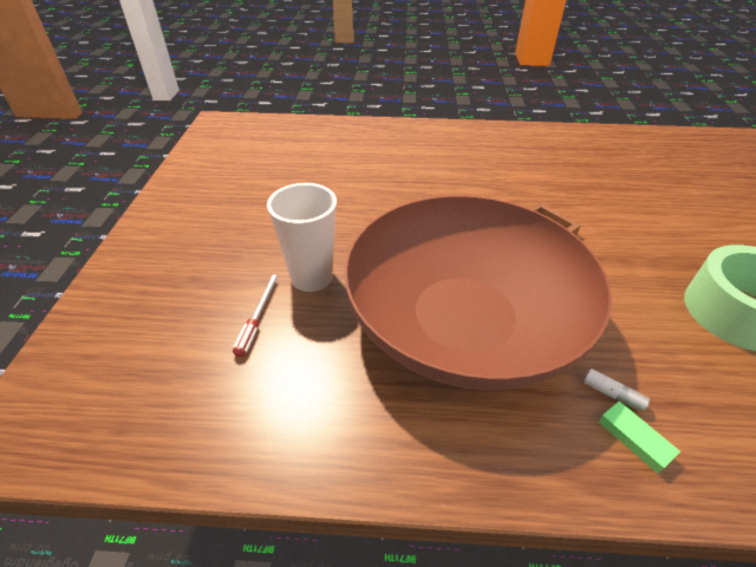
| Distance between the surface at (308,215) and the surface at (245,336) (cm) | 14.0 |
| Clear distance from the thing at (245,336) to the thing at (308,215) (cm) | 1.3 |
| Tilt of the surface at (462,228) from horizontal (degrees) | 43 |
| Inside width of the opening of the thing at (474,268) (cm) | 23.5 |
